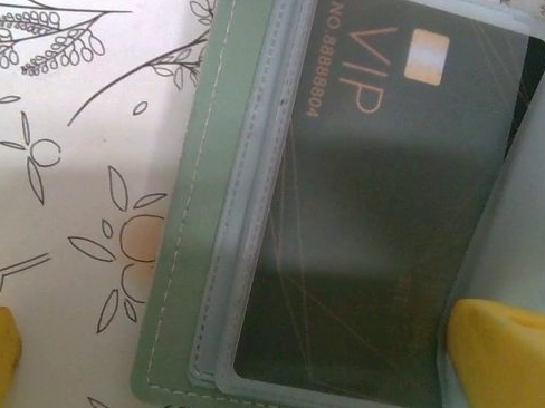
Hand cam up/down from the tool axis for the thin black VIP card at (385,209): up
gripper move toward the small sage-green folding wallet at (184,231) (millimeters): left by 10, up by 18, forward by 8
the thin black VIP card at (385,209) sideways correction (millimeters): right by 33
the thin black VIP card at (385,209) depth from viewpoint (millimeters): 92
